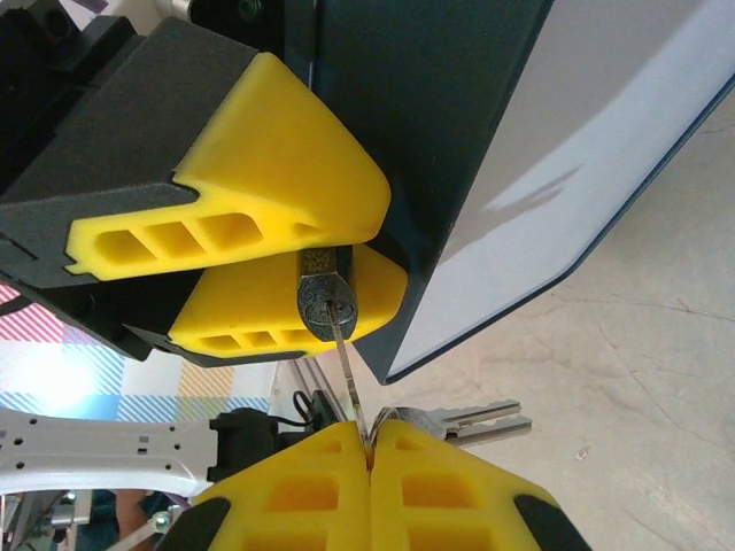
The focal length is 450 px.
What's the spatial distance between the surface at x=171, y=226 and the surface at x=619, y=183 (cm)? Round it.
14 centimetres.

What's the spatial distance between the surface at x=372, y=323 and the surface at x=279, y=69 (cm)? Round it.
6 centimetres.

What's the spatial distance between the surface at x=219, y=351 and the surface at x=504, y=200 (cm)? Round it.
9 centimetres.

